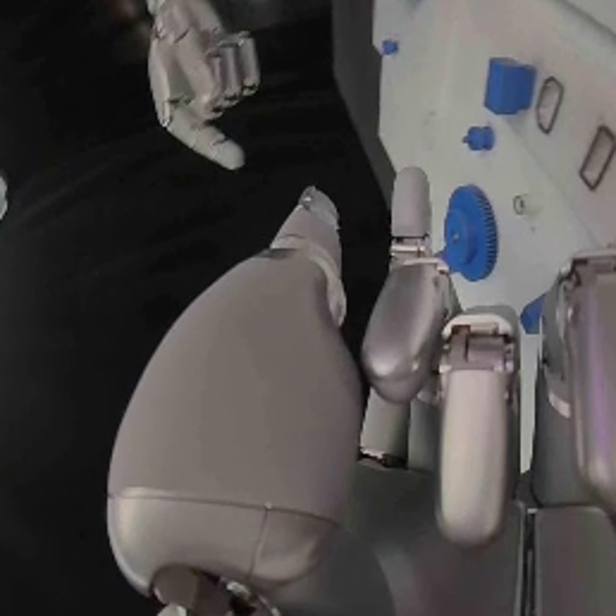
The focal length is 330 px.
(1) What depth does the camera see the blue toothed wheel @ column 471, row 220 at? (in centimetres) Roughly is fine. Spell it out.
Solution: nineteen centimetres
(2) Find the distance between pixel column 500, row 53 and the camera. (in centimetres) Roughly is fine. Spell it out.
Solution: thirteen centimetres
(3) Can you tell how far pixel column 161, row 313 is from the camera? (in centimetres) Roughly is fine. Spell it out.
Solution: sixty-four centimetres
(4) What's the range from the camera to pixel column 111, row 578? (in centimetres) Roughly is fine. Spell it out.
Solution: forty-two centimetres
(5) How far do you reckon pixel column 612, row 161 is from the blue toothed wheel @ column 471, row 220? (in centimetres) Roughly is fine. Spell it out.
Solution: ten centimetres
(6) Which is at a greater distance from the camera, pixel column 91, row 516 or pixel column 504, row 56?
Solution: pixel column 91, row 516
